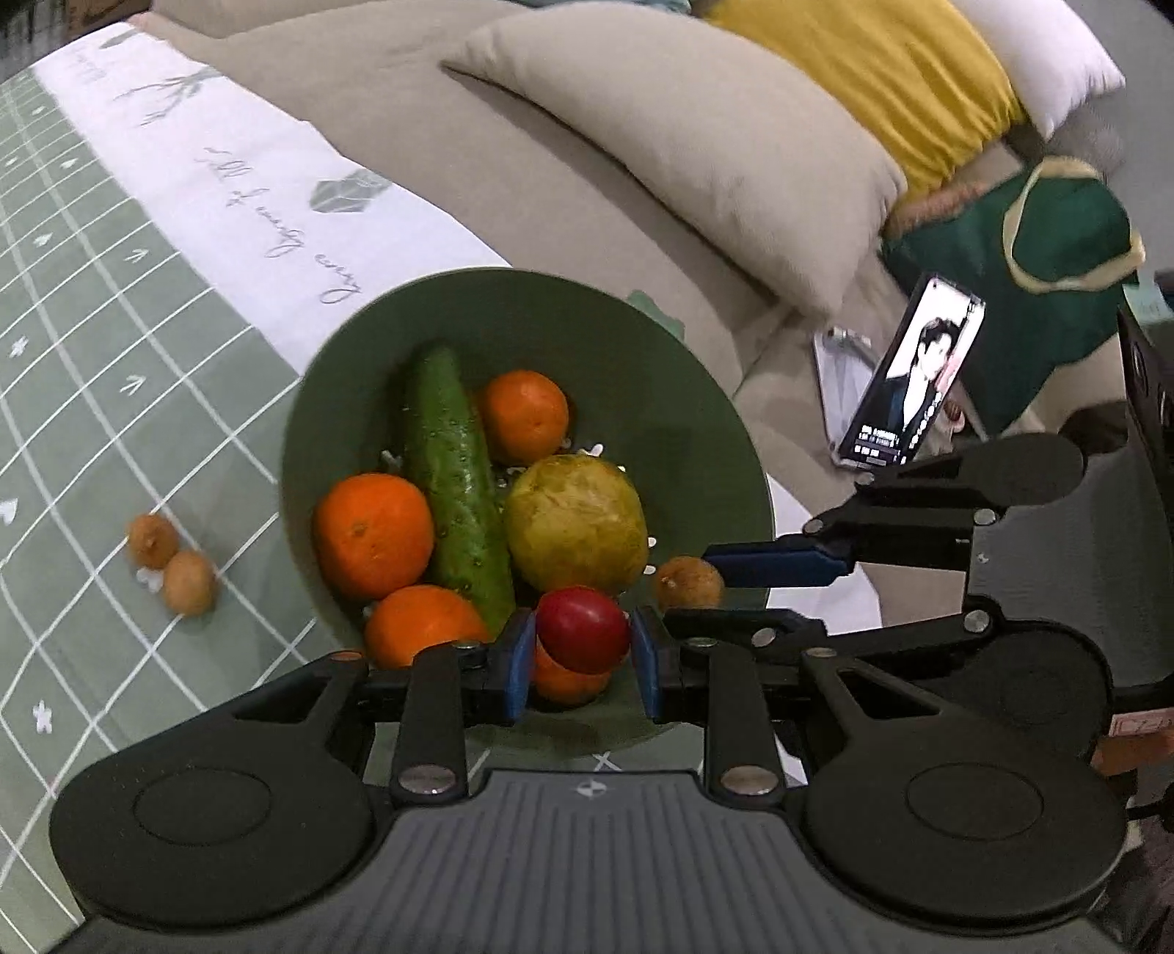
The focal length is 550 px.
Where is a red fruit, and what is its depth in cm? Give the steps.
Pixel: (585, 637)
Endpoints: (577, 586), (588, 674)
Span in pixels = sqrt((588 - 577)^2 + (674 - 586)^2) = 89 px
Real span ≈ 2.4 cm
Distance = focal length * real span / span in pixels = 550 * 2.4 / 89 = 14.8 cm
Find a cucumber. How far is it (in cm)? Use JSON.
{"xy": [446, 455], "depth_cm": 20.9}
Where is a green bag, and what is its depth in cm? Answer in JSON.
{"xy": [1004, 249], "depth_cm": 40.9}
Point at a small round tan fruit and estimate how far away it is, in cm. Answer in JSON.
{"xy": [152, 541], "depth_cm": 17.4}
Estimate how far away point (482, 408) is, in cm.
25.0
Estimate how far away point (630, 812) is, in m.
0.06
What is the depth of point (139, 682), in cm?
16.4
